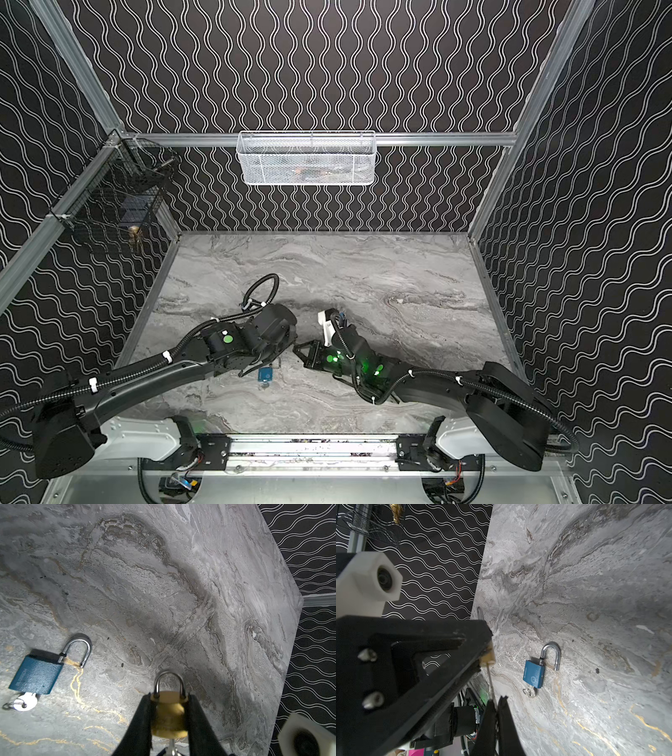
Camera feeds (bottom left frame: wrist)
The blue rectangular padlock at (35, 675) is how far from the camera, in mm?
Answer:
Close to 165 millimetres.
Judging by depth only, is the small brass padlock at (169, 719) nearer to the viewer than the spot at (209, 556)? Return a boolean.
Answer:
True
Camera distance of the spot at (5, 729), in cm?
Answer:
Estimated at 17 centimetres.
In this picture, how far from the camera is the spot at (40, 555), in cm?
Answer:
Approximately 17 centimetres.
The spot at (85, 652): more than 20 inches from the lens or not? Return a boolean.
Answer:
False
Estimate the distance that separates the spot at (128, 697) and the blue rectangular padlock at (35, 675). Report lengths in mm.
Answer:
Close to 123 millimetres.
